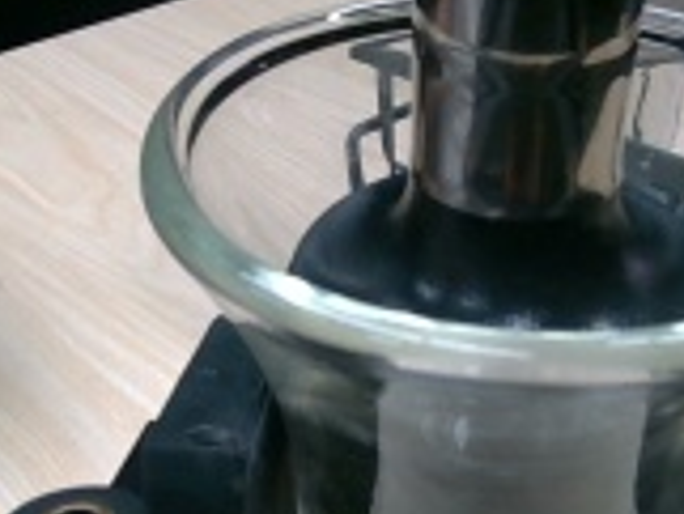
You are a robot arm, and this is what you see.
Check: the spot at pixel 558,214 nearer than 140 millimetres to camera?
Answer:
Yep
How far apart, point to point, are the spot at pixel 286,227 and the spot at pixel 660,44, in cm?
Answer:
4.0 centimetres
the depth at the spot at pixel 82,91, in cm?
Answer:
49.7 centimetres
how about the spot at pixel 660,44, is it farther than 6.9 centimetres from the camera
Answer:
Yep
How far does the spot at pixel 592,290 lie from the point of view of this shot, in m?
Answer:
0.070 metres
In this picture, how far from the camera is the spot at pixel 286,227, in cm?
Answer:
8.5 centimetres
